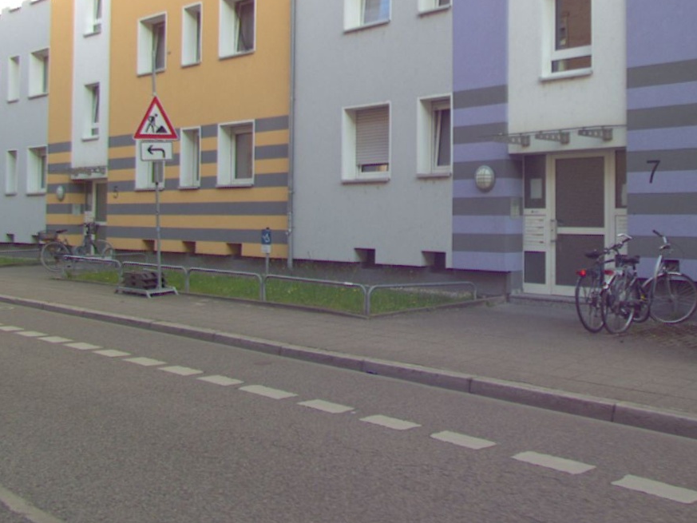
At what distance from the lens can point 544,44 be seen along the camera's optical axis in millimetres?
11401

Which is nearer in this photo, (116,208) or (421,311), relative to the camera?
(421,311)

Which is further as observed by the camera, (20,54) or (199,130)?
(20,54)

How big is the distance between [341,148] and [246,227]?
3.23 m

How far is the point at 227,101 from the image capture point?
17.3 metres

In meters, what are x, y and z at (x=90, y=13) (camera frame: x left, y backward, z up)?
(6.96, -22.02, 6.56)

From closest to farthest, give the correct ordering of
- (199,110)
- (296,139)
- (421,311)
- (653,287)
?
(653,287) → (421,311) → (296,139) → (199,110)

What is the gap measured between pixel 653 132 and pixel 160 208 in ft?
40.8

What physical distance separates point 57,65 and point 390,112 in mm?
12966

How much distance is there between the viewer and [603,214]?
36.7 ft

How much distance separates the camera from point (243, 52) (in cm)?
1781

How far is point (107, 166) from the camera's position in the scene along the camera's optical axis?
2114 centimetres

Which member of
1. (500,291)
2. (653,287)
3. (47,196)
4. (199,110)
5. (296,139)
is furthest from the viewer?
(47,196)

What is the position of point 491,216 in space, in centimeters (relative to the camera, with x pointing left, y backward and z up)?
(-222, -1214, 66)

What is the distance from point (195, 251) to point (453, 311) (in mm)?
8363

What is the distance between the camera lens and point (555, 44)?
11454 millimetres

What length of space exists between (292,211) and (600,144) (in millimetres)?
6901

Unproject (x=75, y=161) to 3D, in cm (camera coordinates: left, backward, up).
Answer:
(733, -2235, 266)

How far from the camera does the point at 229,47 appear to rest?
58.0 feet

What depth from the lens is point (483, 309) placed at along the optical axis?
11778 mm

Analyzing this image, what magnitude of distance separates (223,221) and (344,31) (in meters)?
5.12

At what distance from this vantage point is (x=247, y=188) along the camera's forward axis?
55.7 feet

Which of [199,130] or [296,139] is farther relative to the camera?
[199,130]
